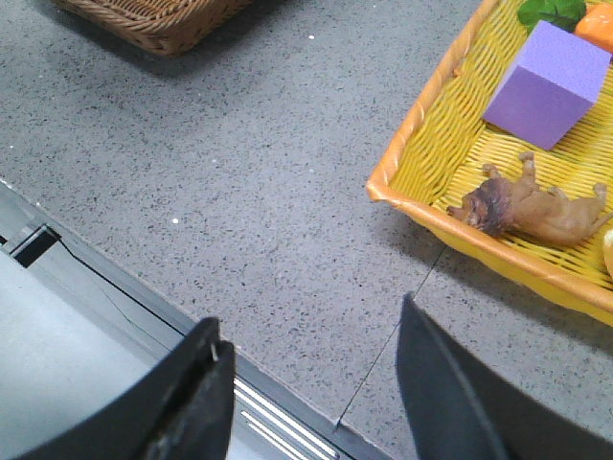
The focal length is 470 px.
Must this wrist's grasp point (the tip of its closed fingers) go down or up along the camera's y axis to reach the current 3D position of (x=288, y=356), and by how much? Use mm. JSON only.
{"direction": "down", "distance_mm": 55}

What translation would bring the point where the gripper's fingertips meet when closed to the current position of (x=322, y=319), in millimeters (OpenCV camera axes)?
(9, 35, 195)

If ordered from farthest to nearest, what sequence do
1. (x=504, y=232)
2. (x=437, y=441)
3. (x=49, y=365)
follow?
(x=49, y=365) → (x=504, y=232) → (x=437, y=441)

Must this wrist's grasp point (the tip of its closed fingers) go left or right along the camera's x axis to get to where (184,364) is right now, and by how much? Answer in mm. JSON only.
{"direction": "left", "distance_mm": 25}

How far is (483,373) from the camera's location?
0.083m

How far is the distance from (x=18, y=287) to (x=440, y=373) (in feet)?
4.558

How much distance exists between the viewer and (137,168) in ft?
1.254

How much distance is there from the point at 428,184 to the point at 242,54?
23.4 cm

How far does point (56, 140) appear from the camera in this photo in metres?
0.398

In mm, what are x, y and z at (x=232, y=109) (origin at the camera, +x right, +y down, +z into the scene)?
(-63, -96, 418)

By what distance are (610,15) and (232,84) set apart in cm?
33.5

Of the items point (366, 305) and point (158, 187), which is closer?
point (366, 305)

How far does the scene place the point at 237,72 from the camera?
444mm

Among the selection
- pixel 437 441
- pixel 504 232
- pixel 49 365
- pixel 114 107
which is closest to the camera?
pixel 437 441

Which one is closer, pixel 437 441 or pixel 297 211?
pixel 437 441

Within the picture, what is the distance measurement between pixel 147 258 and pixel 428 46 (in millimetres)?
332

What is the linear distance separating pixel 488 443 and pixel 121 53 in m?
0.481

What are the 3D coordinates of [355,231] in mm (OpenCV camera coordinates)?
(39, 9, 349)

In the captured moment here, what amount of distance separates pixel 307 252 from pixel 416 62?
0.759ft

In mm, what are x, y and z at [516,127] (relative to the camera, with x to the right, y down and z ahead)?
(169, -72, 377)

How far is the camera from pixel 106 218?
355mm

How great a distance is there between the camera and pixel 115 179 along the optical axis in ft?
1.231

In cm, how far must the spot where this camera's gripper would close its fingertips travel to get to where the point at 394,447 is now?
18.9

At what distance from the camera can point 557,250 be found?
328 mm

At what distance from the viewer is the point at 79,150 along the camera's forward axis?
1.285 feet

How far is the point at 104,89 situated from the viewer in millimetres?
432

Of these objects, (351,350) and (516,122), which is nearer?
(351,350)
